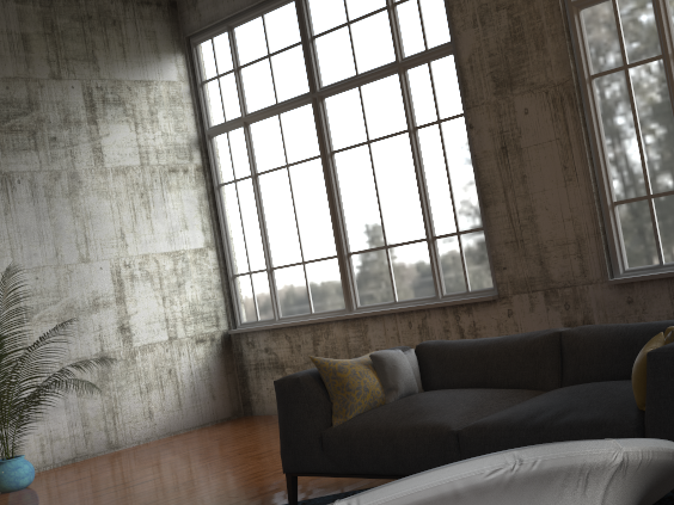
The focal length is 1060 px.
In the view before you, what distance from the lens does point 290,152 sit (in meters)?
11.1

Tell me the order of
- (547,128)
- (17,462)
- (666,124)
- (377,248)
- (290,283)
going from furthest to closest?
1. (290,283)
2. (377,248)
3. (17,462)
4. (547,128)
5. (666,124)

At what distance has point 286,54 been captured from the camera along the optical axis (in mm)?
10998

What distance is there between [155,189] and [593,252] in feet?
16.9

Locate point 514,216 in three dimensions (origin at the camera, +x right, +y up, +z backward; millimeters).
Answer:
(1524, 308, -9031)

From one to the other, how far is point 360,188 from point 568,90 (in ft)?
8.59

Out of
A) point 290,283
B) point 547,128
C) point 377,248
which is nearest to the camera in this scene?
point 547,128

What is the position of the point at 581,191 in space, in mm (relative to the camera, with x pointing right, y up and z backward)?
(1988, 496, -8531)

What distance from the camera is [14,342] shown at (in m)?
9.45

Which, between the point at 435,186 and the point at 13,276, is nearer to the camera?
the point at 435,186

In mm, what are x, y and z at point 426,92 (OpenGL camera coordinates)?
(821, 1475, -9690)

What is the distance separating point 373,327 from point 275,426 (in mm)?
1399

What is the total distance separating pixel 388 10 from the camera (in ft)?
32.4

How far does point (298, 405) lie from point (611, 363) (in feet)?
5.94

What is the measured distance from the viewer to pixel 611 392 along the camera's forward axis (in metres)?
5.02

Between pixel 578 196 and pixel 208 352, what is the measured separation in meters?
4.94

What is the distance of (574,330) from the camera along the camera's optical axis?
592 cm

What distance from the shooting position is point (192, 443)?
34.2 ft

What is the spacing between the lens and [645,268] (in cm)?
825

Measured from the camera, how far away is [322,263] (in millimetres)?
10936

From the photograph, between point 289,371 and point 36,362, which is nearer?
point 36,362

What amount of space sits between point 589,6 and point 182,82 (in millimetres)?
5256

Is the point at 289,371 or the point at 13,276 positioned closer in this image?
the point at 13,276
